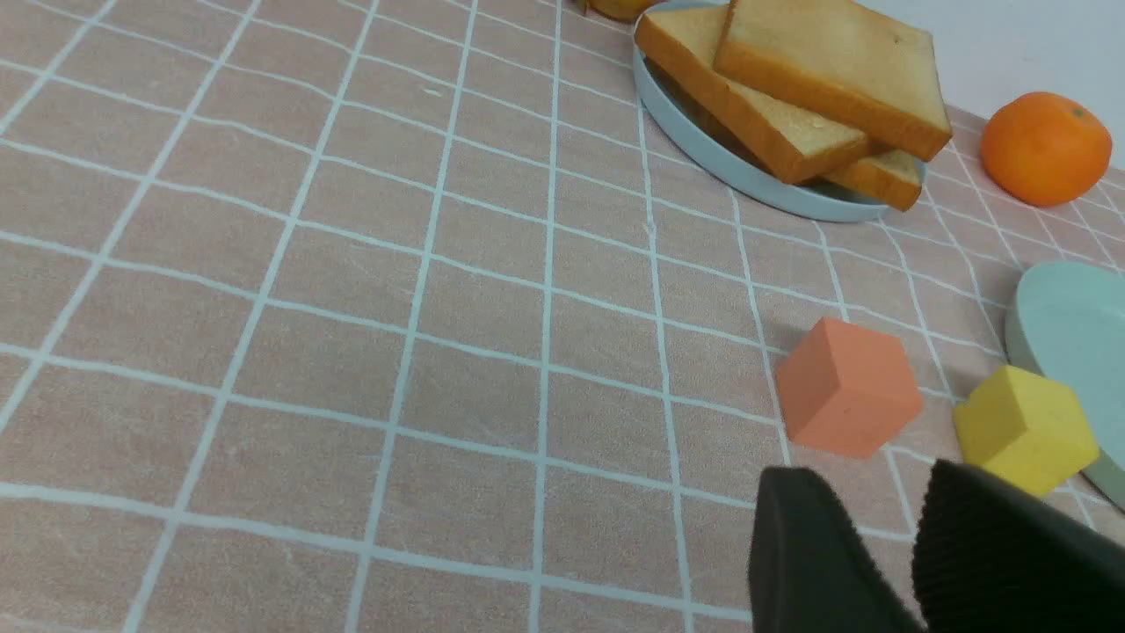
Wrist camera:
Next, the distance between the orange cube at pixel (845, 388) and the yellow cube at pixel (1025, 428). Reply in plain English. -> Roughly 8.6 centimetres.
In the real world, how wide is the orange cube at pixel (845, 388)? Reply in plain English. -> That'd be about 5.5 centimetres.
